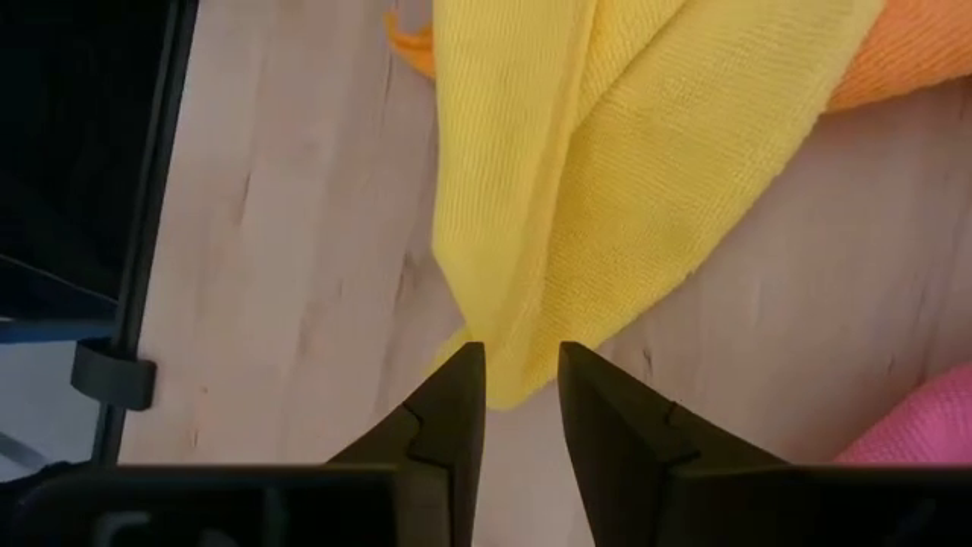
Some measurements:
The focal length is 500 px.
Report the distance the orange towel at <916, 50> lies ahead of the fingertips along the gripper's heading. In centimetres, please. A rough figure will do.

4 centimetres

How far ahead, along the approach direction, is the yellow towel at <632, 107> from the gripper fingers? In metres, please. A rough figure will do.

0.08 metres

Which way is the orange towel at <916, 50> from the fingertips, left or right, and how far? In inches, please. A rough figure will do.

4 inches to the right

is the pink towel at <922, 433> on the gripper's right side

yes

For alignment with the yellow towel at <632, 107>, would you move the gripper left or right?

right

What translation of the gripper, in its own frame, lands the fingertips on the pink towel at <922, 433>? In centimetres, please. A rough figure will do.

11 centimetres to the right, 3 centimetres down, 1 centimetre forward

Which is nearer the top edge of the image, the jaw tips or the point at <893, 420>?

the jaw tips

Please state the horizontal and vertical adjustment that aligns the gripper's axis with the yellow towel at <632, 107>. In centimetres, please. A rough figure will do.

4 centimetres to the right, 5 centimetres up

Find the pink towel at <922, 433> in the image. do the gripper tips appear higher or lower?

higher

